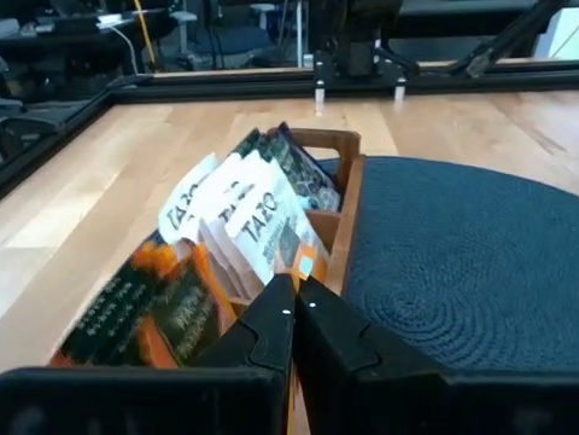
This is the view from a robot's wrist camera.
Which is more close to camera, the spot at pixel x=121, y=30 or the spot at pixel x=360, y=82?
The spot at pixel x=360, y=82
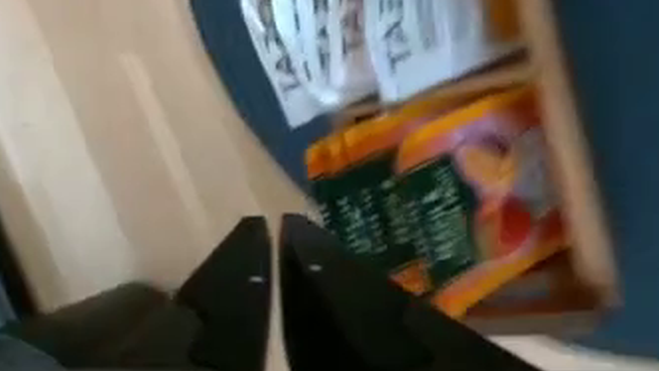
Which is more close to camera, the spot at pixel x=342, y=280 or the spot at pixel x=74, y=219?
The spot at pixel x=342, y=280
